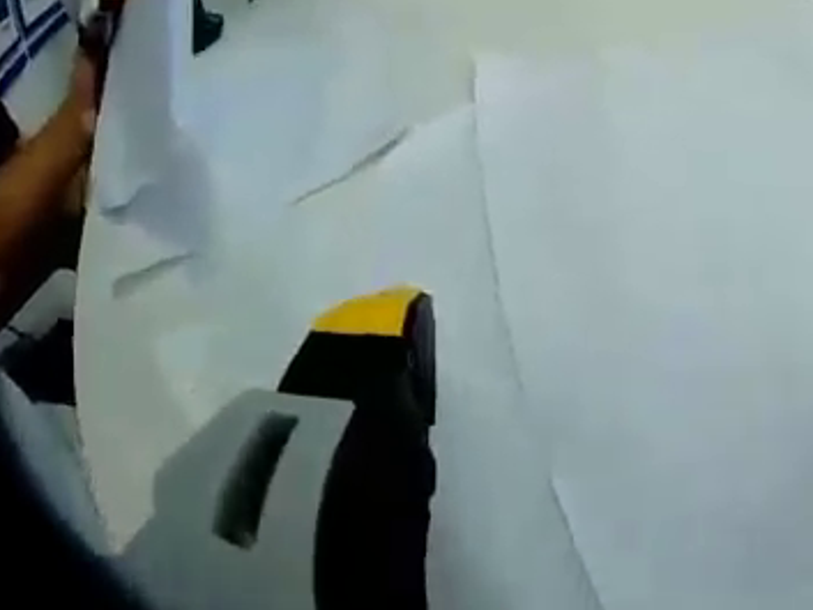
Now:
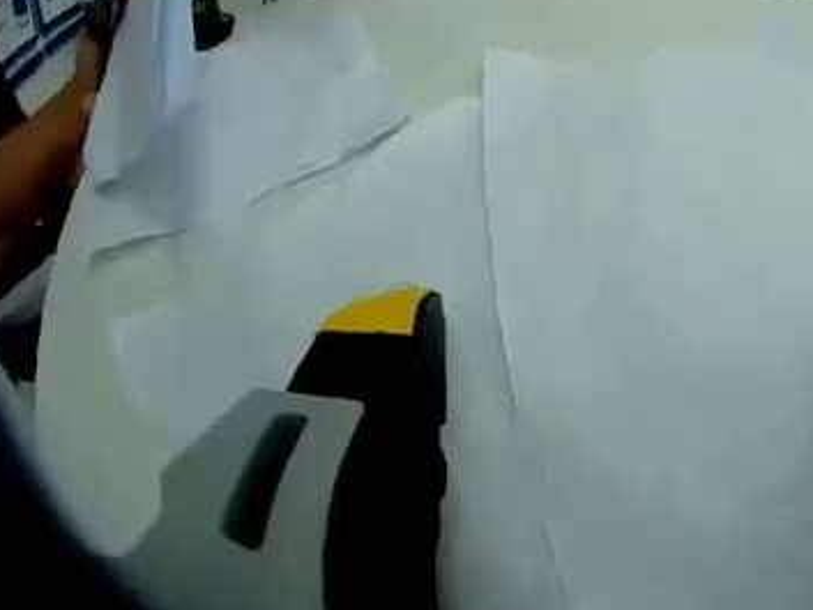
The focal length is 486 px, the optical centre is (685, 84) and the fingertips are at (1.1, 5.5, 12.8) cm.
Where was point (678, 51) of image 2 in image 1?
[658, 56]
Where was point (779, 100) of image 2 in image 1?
[754, 107]
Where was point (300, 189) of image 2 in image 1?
[307, 206]
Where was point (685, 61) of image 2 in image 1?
[665, 66]
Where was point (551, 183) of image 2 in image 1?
[544, 193]
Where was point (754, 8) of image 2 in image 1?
[732, 1]
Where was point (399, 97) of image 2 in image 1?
[394, 105]
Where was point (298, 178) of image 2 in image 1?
[304, 195]
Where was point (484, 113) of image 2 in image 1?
[478, 119]
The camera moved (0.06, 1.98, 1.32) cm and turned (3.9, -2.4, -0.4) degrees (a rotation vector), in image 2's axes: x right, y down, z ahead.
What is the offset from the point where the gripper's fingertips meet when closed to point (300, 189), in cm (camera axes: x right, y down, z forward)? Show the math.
In image 1: (307, 206)
Lens distortion: too large to triangulate
Estimated depth ≈ 15.1 cm
Right of the camera ≈ -16.0 cm
Down from the camera ≈ 4.4 cm
Offset = (right, down, depth) - fingertips = (-16.0, 4.4, 15.1) - (1.1, 5.5, 12.8) = (-17.1, -1.1, 2.3) cm
Between the fingers? no
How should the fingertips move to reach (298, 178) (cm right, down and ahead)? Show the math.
In image 1: (304, 195)
Lens distortion: too large to triangulate
Estimated depth ≈ 15.6 cm
Right of the camera ≈ -16.6 cm
Down from the camera ≈ 4.0 cm
Offset = (right, down, depth) - fingertips = (-16.6, 4.0, 15.6) - (1.1, 5.5, 12.8) = (-17.7, -1.5, 2.8) cm
Between the fingers? no
